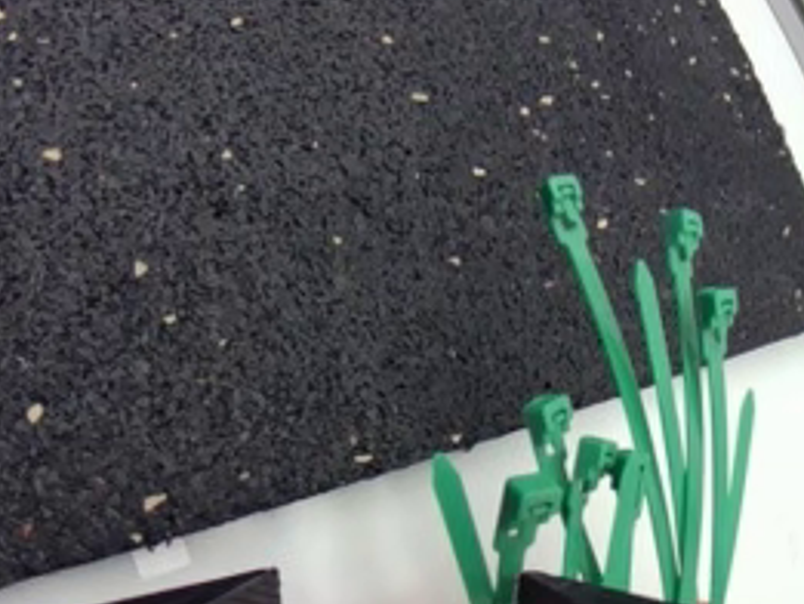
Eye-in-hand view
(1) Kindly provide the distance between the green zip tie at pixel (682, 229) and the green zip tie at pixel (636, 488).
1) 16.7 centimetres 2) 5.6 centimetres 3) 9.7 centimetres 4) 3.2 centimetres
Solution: 2)
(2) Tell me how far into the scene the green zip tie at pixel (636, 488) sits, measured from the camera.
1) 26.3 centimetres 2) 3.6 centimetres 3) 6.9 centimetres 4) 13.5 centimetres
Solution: 4)
